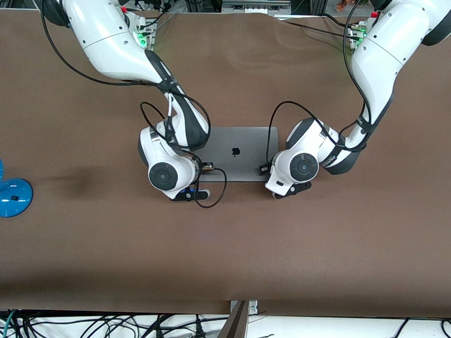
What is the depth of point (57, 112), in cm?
118.2
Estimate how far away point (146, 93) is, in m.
1.209
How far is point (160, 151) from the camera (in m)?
0.733
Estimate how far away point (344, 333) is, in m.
0.943
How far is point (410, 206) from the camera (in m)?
1.063
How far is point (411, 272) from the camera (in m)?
0.995
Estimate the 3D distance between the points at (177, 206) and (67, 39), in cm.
88.0
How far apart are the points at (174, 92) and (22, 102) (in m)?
0.868
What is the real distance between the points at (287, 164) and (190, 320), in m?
0.595
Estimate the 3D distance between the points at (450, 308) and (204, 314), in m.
0.767
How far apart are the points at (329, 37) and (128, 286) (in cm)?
121.9
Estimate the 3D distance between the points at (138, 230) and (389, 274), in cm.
84.2
